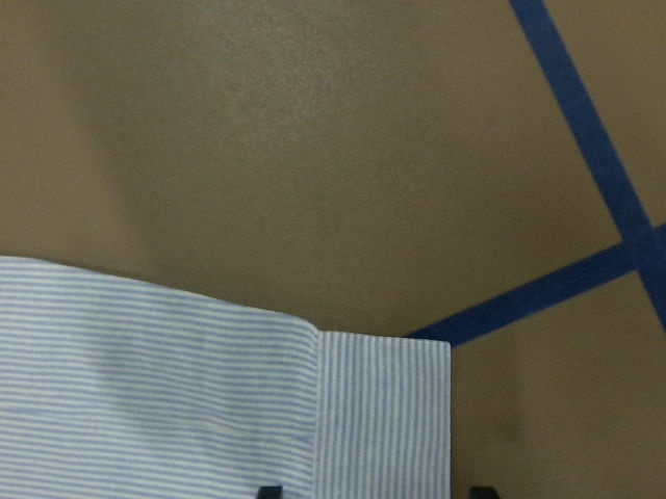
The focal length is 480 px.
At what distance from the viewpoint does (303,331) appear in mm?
159

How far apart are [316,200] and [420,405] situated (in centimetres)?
7.6

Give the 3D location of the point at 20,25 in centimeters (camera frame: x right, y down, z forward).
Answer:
(-11.6, -8.2, 17.6)

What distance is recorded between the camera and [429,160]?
0.161 metres

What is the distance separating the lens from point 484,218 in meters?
0.159

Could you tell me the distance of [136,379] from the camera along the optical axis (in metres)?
0.165

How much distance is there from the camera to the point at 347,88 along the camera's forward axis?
165 millimetres

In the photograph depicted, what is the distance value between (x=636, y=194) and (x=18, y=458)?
0.749ft

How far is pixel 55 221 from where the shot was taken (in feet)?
0.565

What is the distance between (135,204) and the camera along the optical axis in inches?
6.69

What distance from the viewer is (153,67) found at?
17.1 centimetres

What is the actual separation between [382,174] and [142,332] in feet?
0.323

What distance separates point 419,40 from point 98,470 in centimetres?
18.4

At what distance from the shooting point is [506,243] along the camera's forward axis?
6.22 inches

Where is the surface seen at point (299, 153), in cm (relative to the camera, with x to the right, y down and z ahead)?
(-1.2, -3.3, 16.5)

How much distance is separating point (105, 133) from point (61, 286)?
5.6cm

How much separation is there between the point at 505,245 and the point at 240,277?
8.9cm

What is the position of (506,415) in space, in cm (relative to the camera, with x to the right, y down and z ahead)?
(5.6, 5.4, 15.6)
